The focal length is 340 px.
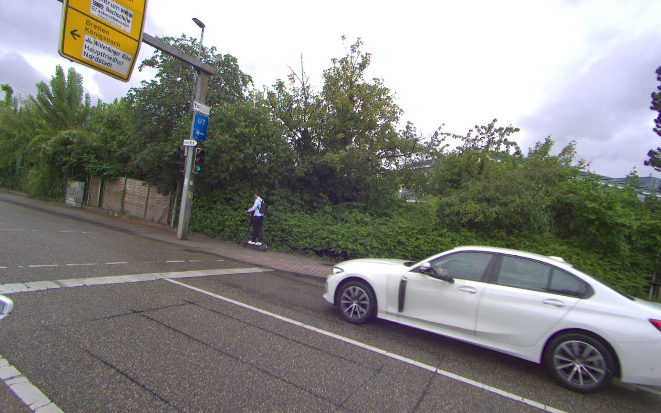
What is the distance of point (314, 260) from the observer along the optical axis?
11.5 meters

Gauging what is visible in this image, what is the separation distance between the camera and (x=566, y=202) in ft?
39.7

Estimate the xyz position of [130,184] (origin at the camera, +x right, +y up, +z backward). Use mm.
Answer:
(-10195, 1527, -17190)

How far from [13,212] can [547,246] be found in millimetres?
20812

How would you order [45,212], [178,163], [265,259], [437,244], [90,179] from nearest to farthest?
1. [265,259]
2. [437,244]
3. [178,163]
4. [45,212]
5. [90,179]

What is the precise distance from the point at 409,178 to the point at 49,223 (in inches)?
614

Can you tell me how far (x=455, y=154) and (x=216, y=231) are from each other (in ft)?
37.0

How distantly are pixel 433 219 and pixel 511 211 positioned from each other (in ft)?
8.41

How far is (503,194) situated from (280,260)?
27.6ft

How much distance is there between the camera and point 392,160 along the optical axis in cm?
1872

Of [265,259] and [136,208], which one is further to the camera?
[136,208]

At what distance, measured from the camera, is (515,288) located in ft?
14.4

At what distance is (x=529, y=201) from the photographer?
11.0 metres

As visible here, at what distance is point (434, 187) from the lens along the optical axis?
14805 mm

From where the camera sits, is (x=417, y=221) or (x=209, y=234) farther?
(x=209, y=234)

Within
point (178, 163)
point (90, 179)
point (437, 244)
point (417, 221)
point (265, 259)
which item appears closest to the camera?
point (265, 259)

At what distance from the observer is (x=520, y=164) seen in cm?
1502

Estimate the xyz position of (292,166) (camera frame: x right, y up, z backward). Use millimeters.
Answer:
(-1578, 1890, -13484)

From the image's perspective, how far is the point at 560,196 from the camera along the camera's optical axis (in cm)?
1221

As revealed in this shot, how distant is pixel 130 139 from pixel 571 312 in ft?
61.8

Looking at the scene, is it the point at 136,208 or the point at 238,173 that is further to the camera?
the point at 136,208

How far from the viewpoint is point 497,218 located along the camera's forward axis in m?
11.6

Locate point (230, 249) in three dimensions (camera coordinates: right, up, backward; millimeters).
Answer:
(-3474, -1094, -11648)
